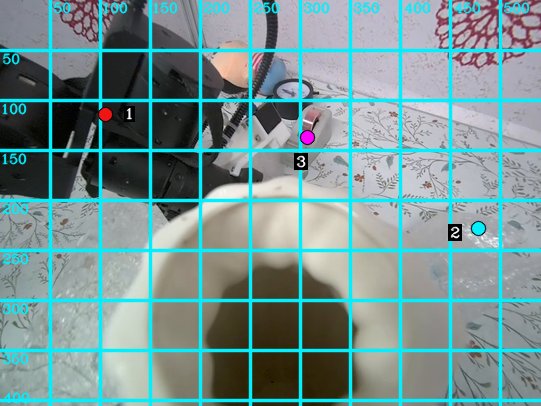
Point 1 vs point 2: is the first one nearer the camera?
yes

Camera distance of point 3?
39.5 cm

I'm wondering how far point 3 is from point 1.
30.2 cm

